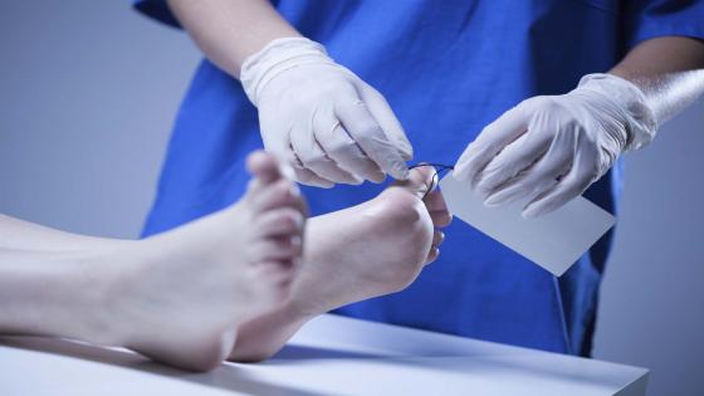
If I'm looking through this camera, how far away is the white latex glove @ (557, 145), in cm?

Roughly 104.5 cm.

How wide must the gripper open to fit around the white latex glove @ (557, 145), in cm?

Roughly 9.1 cm.

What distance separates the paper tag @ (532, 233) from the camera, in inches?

Roughly 42.0 in.

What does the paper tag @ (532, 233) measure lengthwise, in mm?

Roughly 131 mm.

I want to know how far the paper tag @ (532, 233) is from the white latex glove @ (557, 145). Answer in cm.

Roughly 8.0 cm.

